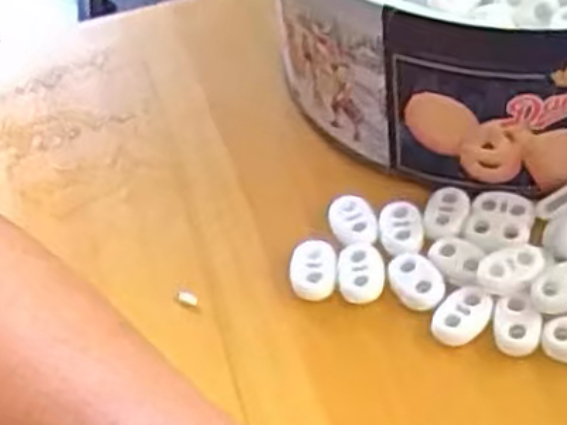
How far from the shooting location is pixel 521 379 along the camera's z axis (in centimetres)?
30.4

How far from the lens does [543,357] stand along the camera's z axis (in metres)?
0.305

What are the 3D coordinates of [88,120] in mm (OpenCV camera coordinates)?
(-76, -38, 421)

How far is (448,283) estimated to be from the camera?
328 millimetres

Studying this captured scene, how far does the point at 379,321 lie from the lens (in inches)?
12.84

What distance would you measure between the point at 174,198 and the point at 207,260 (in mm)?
36

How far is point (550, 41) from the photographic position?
0.978ft

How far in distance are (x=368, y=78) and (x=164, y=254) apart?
0.095 meters

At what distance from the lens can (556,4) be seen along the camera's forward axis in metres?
0.312

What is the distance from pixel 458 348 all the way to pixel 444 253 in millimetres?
35

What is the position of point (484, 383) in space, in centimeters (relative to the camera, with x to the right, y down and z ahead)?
(6.2, 5.2, 30.6)

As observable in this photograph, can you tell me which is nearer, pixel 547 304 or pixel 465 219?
pixel 547 304

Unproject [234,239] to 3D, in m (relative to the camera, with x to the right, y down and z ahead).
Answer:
(-0.016, 0.009, 0.360)

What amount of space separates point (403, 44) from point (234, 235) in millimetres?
93

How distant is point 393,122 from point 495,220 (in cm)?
4.9

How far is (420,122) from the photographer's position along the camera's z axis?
0.337 meters

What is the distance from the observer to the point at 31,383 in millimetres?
249

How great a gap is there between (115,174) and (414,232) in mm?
125

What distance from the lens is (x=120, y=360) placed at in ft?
0.836
